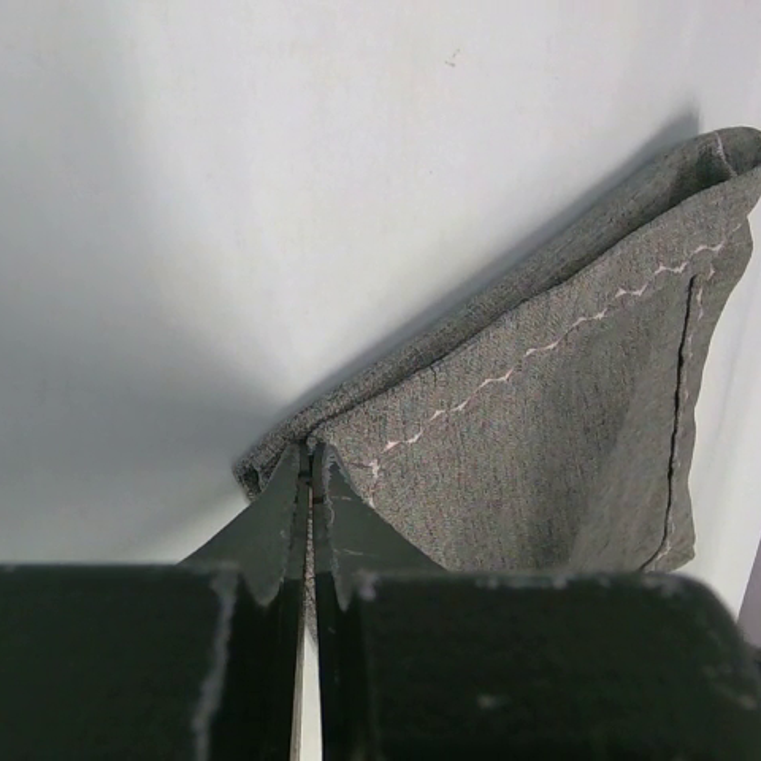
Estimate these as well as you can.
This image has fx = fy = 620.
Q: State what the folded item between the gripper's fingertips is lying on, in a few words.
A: On a white surface
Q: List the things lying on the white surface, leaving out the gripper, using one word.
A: Cloth
Q: How far should I advance the hand so its fingertips are level with the cloth seen at (566,428)?
A: Around 5.0 centimetres
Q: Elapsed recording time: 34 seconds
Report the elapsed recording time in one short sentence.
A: The elapsed recording time is 34 seconds.
Q: how far left or right do the fingers have to go to be in line with the cloth seen at (566,428)
A: 9.7 centimetres to the right
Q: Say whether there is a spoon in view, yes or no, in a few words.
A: No, there isn't one
